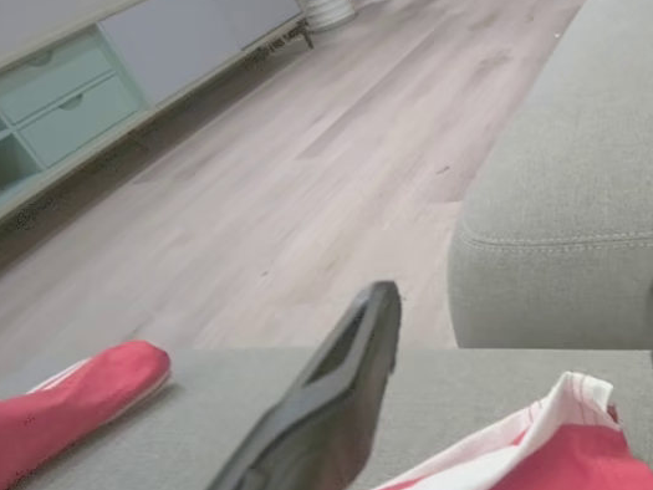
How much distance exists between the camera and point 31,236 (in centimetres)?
232.7

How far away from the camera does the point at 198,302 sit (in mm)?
1407

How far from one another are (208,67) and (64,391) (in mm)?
2380

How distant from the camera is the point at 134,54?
2.41 meters

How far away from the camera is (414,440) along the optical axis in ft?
0.98

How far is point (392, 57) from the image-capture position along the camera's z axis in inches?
94.82

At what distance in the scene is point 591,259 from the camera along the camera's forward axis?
425mm

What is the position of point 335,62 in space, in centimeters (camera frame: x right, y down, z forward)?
(4.1, -76.9, 269.4)

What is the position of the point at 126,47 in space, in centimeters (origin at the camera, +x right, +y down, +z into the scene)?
(-66.1, -68.0, 239.5)

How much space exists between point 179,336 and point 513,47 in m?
1.34

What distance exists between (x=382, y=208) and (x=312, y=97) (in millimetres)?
1122

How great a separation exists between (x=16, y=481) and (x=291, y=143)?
166.4 centimetres

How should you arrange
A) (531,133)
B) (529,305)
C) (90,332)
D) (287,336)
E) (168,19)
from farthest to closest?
(168,19) → (90,332) → (287,336) → (531,133) → (529,305)

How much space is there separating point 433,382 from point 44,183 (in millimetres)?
2077

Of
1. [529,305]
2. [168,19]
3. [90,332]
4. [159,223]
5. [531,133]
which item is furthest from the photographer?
[168,19]

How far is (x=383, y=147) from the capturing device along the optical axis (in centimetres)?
169.0

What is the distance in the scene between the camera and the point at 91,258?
1920 mm

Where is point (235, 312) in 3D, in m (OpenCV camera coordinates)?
(-0.167, 0.132, 1.297)

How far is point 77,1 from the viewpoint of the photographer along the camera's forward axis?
106.42 inches

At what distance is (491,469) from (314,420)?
0.16m

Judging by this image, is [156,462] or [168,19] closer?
[156,462]

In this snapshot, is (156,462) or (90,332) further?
(90,332)
